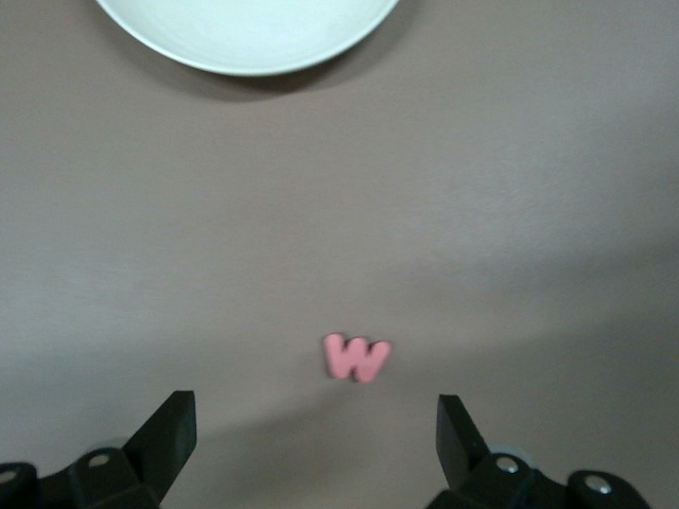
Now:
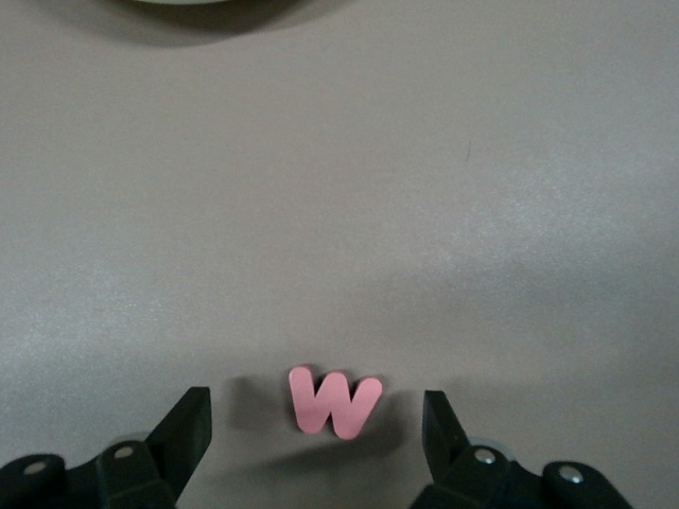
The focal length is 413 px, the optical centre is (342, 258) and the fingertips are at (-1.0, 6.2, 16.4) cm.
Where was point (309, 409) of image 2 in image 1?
[338, 362]
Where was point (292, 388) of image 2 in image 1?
[326, 348]
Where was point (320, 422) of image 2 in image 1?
[346, 371]
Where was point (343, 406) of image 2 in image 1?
[361, 361]
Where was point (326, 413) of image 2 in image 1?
[349, 365]
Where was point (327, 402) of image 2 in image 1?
[350, 358]
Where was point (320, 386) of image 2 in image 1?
[346, 347]
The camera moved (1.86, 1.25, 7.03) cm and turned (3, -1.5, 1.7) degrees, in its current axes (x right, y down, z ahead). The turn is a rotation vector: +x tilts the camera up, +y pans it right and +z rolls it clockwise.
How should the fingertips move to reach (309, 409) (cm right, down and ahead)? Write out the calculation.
Same point in image 1: (338, 362)
Lens distortion: small
Corrected for the turn = (338, 362) rotated by (-3, 1.5, -1.7) degrees = (352, 385)
Disparity in x = 352 - 309 = 43 px
Pixels from centre = 352 - 342 = 10 px
Depth = (focal length * move right - pixels from centre * move ahead) / disparity = (413 * 1.86 - 10 * 7.03) / 43 = (768.18 - 70.3) / 43 = 697.88 / 43 = 16.2 cm
Right of the camera = (x - centre x) * depth / focal length = (309 - 342) * 16.2 / 413 = -1.3 cm
Down from the camera = (y - centre y) * depth / focal length = (409 - 258) * 16.2 / 413 = 5.9 cm
Offset = (right, down, depth) - fingertips = (-1.3, 5.9, 16.2) - (-1.0, 6.2, 16.4) = (-0.3, -0.3, -0.2) cm
Is that point where the fingertips would close? yes
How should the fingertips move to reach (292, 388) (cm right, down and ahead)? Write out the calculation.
Same point in image 1: (326, 348)
Lens distortion: small
Corrected for the turn = (326, 348) rotated by (-3, 1.5, -1.7) degrees = (340, 371)
Disparity in x = 340 - 292 = 48 px
Pixels from centre = 340 - 342 = -2 px
Depth = (focal length * move right - pixels from centre * move ahead) / disparity = (413 * 1.86 - (-2) * 7.03) / 48 = (768.18 - (-14.06)) / 48 = 782.24 / 48 = 16.3 cm
Right of the camera = (x - centre x) * depth / focal length = (292 - 342) * 16.3 / 413 = -2.0 cm
Down from the camera = (y - centre y) * depth / focal length = (388 - 258) * 16.3 / 413 = 5.1 cm
Offset = (right, down, depth) - fingertips = (-2.0, 5.1, 16.3) - (-1.0, 6.2, 16.4) = (-1.0, -1.1, -0.1) cm
Is that point where the fingertips would close? maybe
